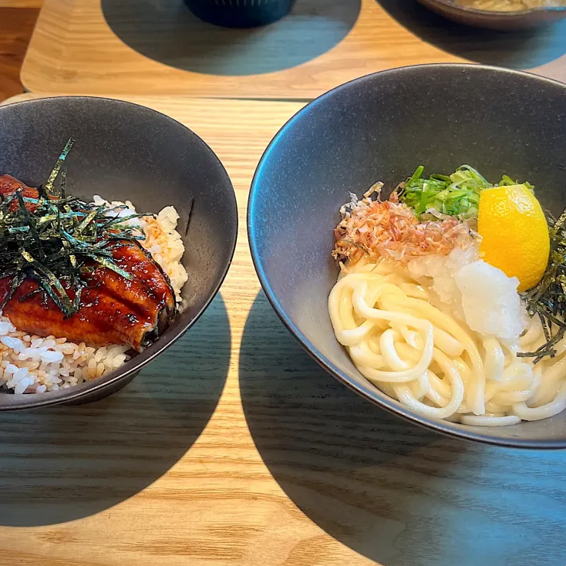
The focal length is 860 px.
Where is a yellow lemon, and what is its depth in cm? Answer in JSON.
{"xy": [513, 233], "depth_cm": 39.0}
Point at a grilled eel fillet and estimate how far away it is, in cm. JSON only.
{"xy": [42, 315], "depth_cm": 38.4}
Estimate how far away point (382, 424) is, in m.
0.394
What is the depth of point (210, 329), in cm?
42.6
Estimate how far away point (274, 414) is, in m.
0.398
